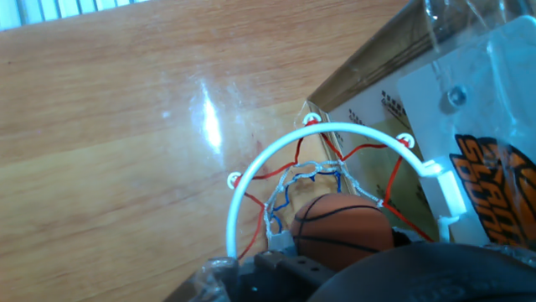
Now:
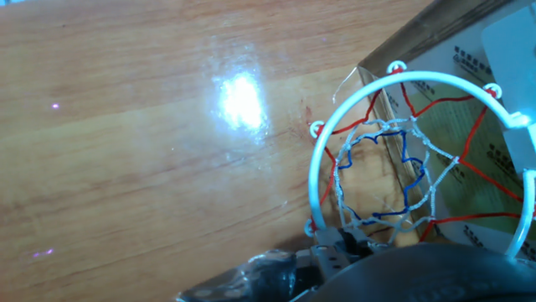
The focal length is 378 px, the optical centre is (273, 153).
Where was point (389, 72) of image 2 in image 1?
[305, 123]
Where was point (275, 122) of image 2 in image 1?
[226, 156]
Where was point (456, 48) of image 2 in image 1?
[383, 92]
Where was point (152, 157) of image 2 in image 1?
[99, 195]
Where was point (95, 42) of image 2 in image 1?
[41, 80]
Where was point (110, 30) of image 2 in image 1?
[57, 68]
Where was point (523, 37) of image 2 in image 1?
[429, 90]
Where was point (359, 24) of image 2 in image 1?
[308, 60]
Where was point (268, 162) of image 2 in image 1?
[220, 197]
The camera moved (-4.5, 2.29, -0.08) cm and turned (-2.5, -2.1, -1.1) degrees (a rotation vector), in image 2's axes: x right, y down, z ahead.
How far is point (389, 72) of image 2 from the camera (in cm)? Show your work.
Same point in image 1: (305, 123)
Lens distortion: small
With the camera's turn undone = (305, 123) rotated by (2.5, 2.1, 1.1) degrees = (320, 107)
Shift in x = 320 - 389 = -69 px
Pixels from centre = 320 - 273 = 47 px
Depth = (focal length * move right - pixels from centre * move ahead) / shift = (378 * (-4.5) - 47 * (-0.08)) / (-69) = (-1701 - (-3.76)) / (-69) = -1697.24 / (-69) = 24.6 cm
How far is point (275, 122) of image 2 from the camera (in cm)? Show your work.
Same point in image 1: (226, 156)
Lens distortion: small
With the camera's turn undone = (226, 156) rotated by (2.5, 2.1, 1.1) degrees = (240, 139)
Shift in x = 240 - 275 = -35 px
Pixels from centre = 240 - 273 = -33 px
Depth = (focal length * move right - pixels from centre * move ahead) / shift = (378 * (-4.5) - (-33) * (-0.08)) / (-35) = (-1701 - 2.64) / (-35) = -1703.64 / (-35) = 48.7 cm
